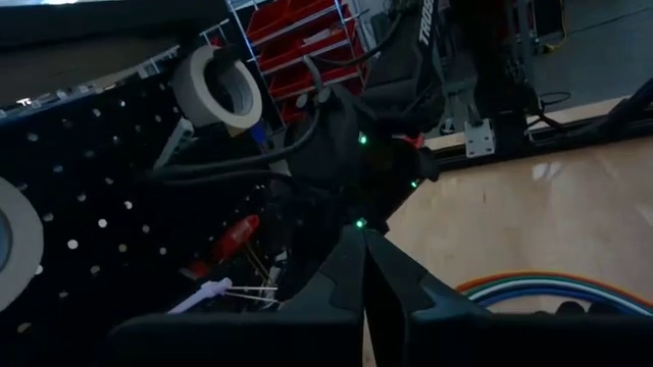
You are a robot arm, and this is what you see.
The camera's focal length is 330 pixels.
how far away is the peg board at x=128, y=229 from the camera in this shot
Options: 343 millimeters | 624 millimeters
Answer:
343 millimeters
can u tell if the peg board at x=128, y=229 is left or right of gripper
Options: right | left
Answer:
left
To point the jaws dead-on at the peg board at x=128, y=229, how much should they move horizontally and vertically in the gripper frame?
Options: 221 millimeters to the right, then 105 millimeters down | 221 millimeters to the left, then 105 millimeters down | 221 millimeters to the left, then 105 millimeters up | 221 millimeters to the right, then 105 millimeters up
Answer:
221 millimeters to the left, then 105 millimeters down
